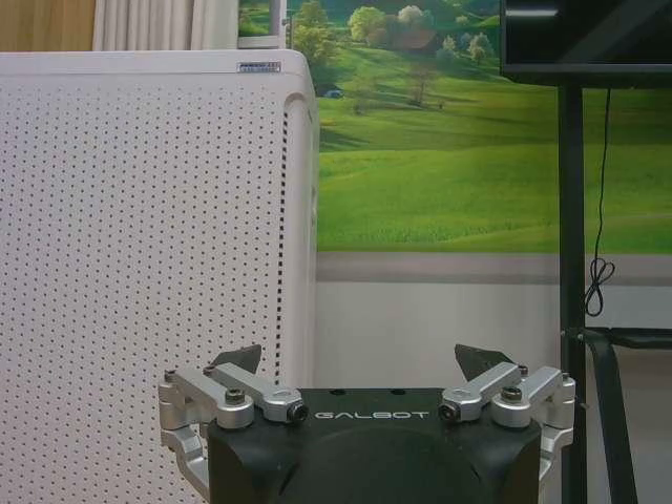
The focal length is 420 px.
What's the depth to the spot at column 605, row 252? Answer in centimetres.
~110cm
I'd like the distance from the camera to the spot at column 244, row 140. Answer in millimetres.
~643mm
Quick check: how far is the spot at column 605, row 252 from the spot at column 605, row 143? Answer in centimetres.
~29cm
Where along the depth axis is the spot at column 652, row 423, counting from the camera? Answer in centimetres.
~107cm
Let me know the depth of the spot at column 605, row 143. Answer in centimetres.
~111cm
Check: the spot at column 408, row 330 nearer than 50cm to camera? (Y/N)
N
